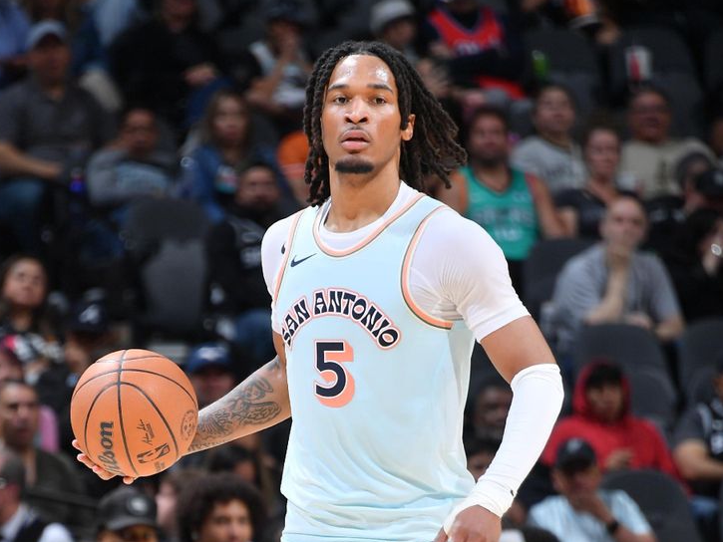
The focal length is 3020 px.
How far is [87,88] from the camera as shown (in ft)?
67.4

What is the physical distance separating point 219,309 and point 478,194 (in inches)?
75.3

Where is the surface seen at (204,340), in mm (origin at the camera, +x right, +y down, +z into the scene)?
(-907, 401, 17483)

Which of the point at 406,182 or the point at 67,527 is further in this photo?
the point at 67,527

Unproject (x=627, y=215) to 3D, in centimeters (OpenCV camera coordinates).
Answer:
(158, -33, 1791)

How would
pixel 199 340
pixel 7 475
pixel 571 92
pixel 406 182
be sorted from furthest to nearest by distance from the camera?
pixel 571 92 > pixel 199 340 > pixel 7 475 > pixel 406 182

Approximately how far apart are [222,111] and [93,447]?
36.9ft

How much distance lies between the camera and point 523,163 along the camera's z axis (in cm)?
2014

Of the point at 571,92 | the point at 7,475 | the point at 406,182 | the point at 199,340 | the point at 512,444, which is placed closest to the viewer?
the point at 512,444

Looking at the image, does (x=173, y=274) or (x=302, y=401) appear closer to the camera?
(x=302, y=401)

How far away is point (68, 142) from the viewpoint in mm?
19289

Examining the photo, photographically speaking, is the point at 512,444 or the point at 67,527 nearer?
the point at 512,444

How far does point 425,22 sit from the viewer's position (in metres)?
21.9

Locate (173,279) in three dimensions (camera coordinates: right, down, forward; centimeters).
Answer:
(-113, 5, 1807)

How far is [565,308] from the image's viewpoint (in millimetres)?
17629

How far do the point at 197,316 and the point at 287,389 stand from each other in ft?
32.2

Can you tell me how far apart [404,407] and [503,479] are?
57 centimetres

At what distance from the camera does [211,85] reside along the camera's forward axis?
20.5m

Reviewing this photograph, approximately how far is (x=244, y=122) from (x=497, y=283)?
1193 centimetres

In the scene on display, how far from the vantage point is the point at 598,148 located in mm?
19706

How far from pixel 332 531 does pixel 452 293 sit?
64 cm

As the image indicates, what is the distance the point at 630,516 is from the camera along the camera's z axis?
578 inches

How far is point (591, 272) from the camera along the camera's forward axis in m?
17.7
